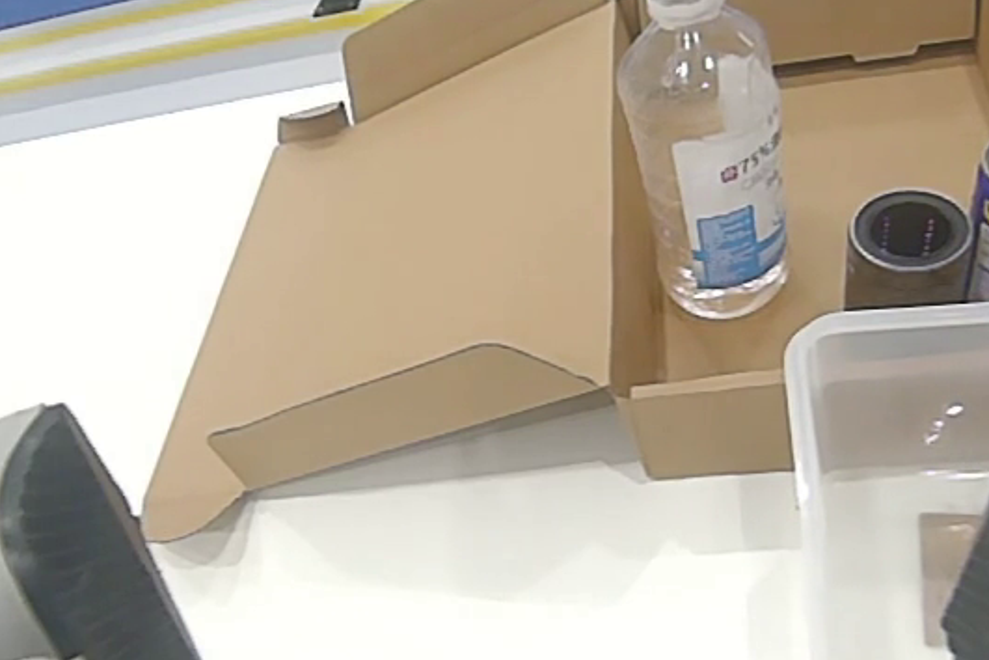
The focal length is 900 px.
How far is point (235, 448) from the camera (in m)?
0.415
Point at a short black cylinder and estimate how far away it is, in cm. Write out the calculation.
Position in the image: (906, 254)
Endpoints: (848, 248), (971, 248)
Apparent size = 971 − 848 = 123 px
Physical size ≈ 4.9 cm
Depth = focal length × physical size / apparent size = 900 × 4.9 / 123 = 35.9 cm
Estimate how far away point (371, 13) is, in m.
2.491
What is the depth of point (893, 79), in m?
0.541
